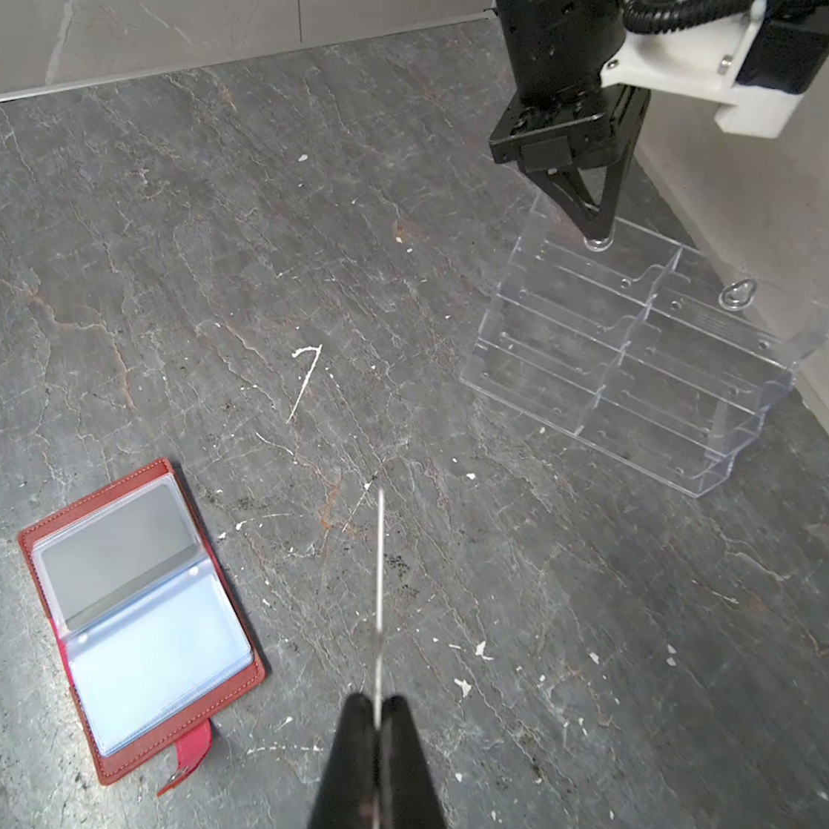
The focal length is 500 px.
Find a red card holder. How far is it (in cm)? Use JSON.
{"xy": [113, 764], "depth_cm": 29.0}
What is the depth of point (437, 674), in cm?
32.3
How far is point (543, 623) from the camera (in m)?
0.34
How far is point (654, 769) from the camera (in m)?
0.31
